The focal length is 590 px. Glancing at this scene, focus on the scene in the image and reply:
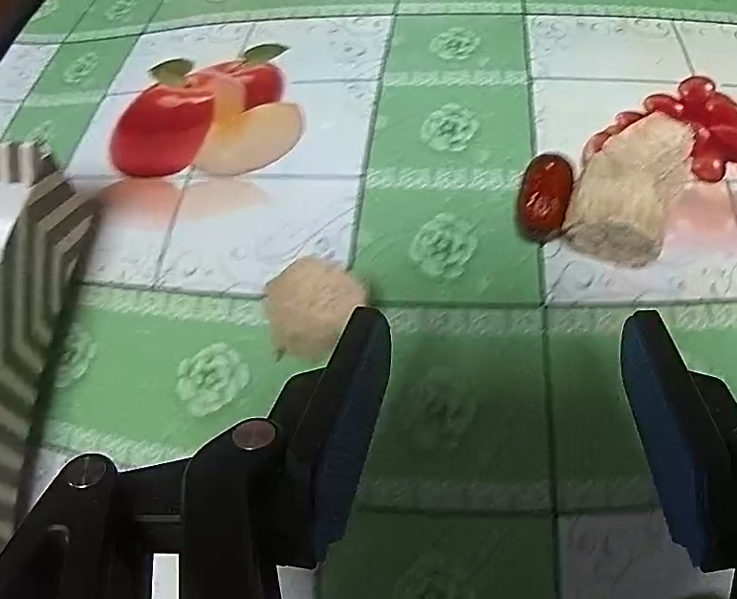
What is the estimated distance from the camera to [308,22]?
250mm

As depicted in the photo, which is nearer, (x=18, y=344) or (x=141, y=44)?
(x=18, y=344)

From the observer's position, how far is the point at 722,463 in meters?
0.07

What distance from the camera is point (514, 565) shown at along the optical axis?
13.4 centimetres

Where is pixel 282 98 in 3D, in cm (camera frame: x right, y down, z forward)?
(-3.7, -7.9, 22.6)

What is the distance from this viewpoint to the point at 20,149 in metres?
0.17

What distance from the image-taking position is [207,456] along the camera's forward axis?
0.08 metres

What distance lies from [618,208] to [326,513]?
113 millimetres

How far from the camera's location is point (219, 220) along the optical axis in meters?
0.20

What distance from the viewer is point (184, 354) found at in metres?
0.18

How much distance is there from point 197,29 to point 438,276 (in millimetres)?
184

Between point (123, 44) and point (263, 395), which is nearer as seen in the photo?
point (263, 395)

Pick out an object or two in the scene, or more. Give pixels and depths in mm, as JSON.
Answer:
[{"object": "bigger pale chunk", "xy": [626, 202], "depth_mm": 147}, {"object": "white tray", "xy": [5, 326], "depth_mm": 153}, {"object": "red date", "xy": [545, 197], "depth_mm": 166}]

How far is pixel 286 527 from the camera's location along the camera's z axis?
0.257 ft

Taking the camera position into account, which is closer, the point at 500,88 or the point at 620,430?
the point at 620,430

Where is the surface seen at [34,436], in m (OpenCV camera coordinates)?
(-0.113, 0.050, 0.172)

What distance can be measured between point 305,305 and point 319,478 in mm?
83
